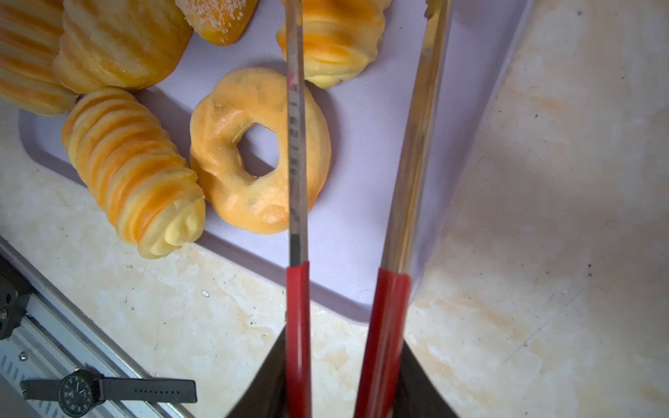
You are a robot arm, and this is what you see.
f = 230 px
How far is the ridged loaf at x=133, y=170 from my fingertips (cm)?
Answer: 15.0 cm
